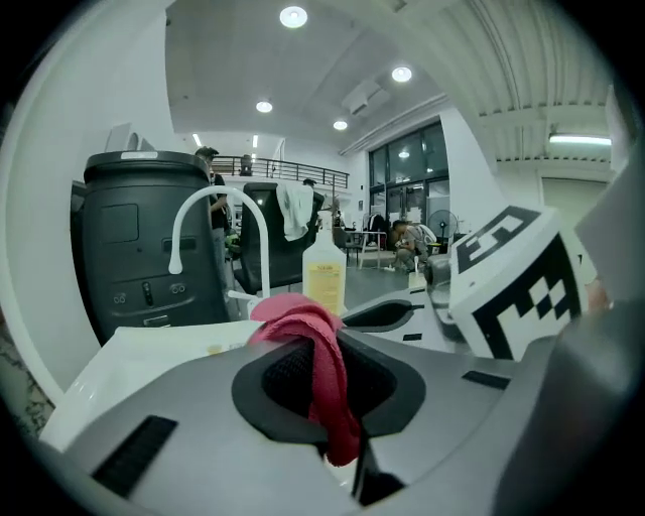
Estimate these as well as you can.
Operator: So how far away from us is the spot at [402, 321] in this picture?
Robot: I'd say 109 mm.
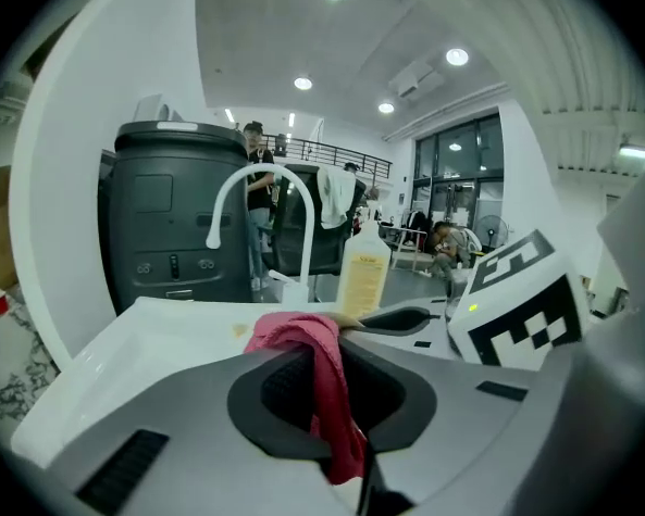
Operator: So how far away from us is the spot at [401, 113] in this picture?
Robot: I'd say 4234 mm.
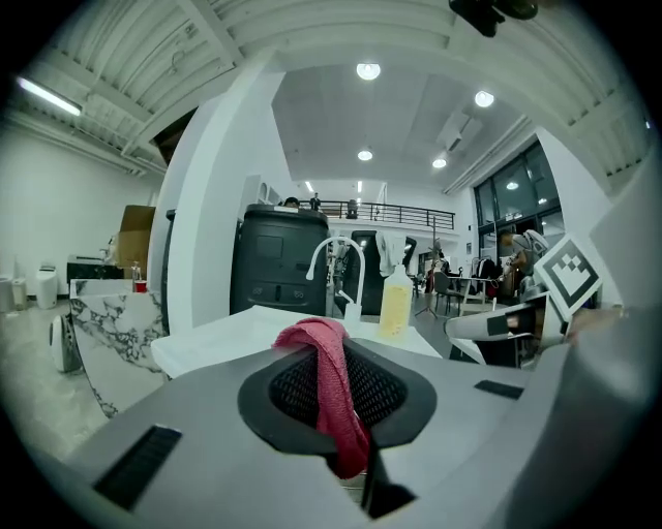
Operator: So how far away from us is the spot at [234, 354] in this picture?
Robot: I'd say 353 mm.
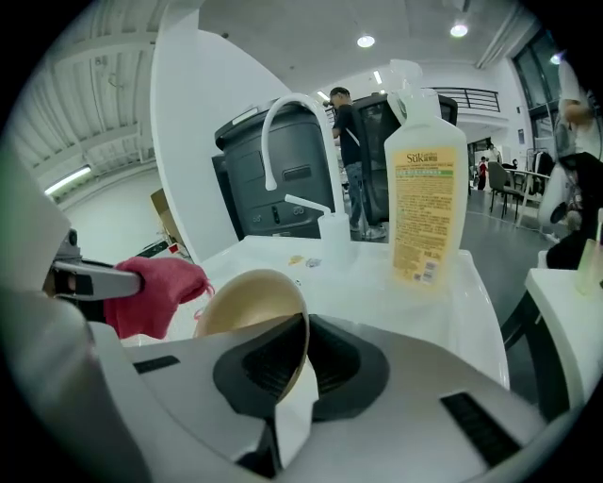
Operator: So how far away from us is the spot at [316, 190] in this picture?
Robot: I'd say 601 mm.
